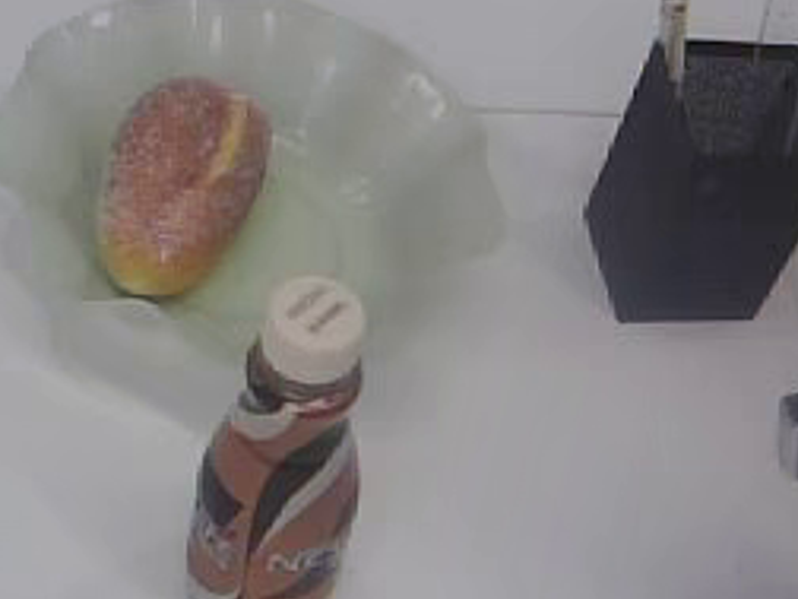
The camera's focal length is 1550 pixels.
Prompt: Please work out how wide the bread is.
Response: 2.4 in

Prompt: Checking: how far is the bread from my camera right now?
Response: 25.4 in

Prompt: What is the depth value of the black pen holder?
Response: 26.2 in

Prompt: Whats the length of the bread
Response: 3.8 in

